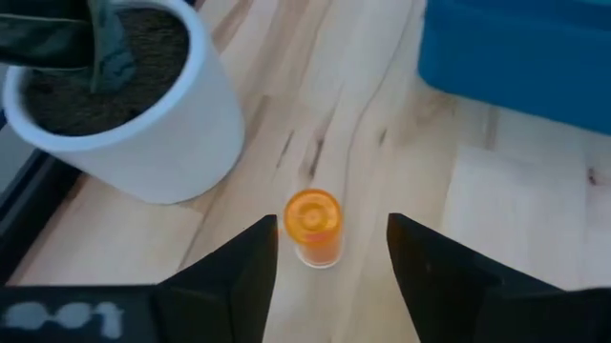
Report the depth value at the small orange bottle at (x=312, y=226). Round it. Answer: 5 inches
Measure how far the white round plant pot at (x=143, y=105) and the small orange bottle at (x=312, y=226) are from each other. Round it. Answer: 4 inches
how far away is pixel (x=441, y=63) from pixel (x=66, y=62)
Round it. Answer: 7 inches
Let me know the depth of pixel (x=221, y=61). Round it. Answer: 9 inches
